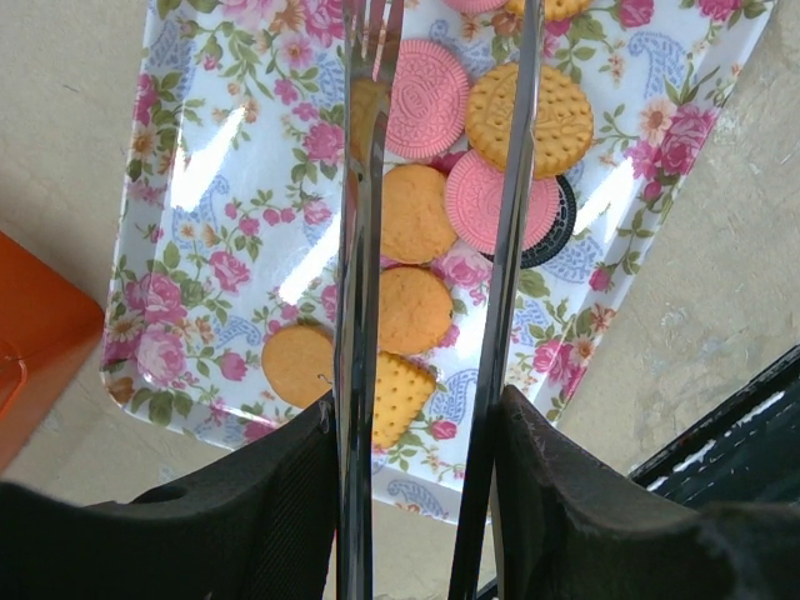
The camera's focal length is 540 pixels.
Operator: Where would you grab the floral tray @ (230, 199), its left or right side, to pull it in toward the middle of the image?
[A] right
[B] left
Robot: A
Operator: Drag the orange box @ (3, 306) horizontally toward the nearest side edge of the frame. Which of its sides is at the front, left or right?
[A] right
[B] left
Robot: B
